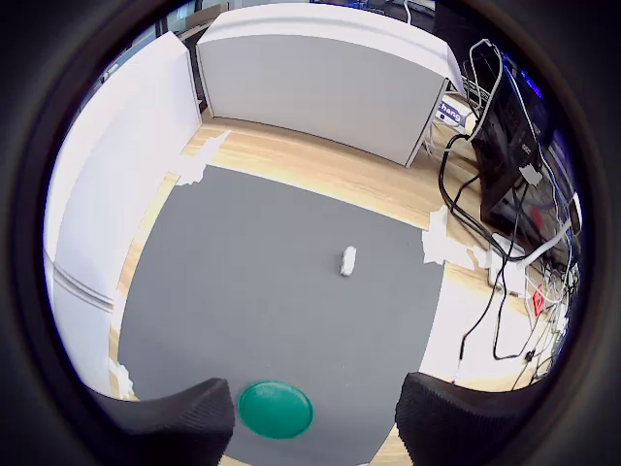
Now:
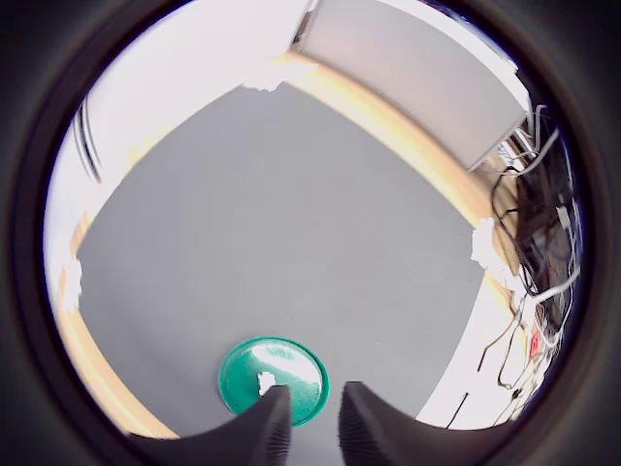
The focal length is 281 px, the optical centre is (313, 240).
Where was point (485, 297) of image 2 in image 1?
[450, 291]
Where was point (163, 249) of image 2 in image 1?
[176, 344]
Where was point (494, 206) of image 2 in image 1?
[445, 189]
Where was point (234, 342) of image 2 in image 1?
[241, 390]
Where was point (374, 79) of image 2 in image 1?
[283, 118]
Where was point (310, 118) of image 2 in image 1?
[236, 198]
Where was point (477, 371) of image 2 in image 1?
[460, 359]
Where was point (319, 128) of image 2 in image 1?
[246, 205]
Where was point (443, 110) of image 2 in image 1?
[356, 122]
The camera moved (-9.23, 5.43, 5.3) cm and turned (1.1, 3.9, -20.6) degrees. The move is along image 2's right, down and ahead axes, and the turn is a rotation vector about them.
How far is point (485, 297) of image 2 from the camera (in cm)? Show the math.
Same point in image 1: (450, 291)
Lens distortion: too large to triangulate
Depth ~ 25.9 cm
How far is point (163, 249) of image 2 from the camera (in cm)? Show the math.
Same point in image 1: (176, 344)
Lens distortion: too large to triangulate
Depth ~ 19.8 cm
